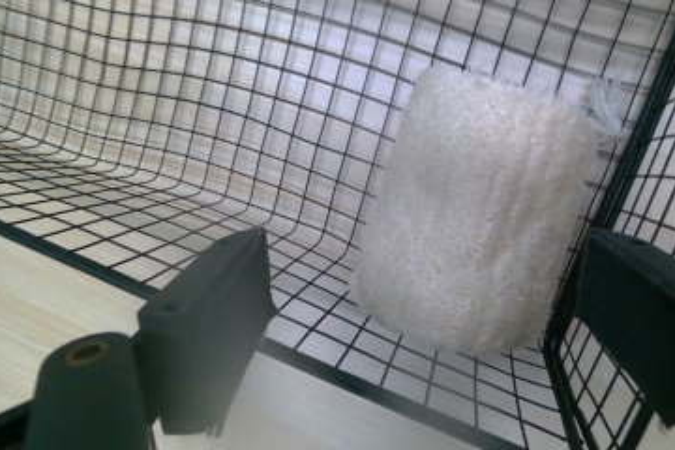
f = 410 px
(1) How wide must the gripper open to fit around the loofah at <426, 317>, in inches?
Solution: Around 2.5 inches.
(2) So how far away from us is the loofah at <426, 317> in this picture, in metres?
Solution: Around 0.113 metres.
